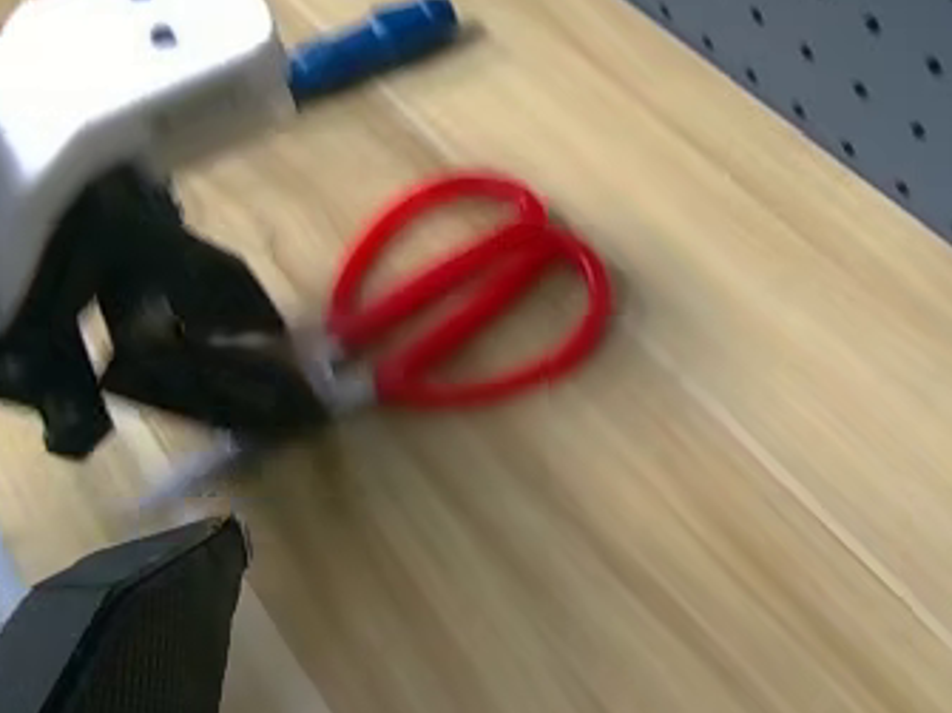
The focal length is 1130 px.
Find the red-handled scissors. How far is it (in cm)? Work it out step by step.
Pixel: (476, 282)
Endpoints: (372, 395), (549, 218)
Apparent size = √((549 - 372)² + (395 - 218)²) = 250 px
Real size ≈ 8.2 cm
Distance = focal length · real size / apparent size = 1130 · 8.2 / 250 = 37.1 cm
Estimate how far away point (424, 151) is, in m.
0.406
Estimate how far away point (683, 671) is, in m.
0.294
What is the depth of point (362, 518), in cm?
32.9
